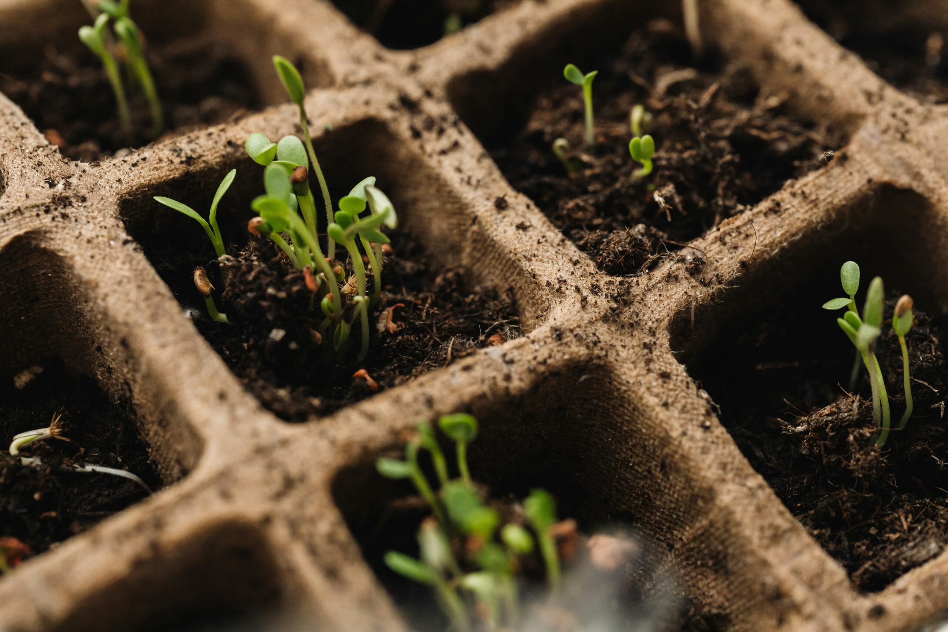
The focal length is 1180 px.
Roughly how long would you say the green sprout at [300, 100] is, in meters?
I'd say 0.024 m.
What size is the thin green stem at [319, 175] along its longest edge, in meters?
0.019 m.
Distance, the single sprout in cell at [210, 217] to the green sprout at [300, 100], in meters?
The distance is about 0.017 m.
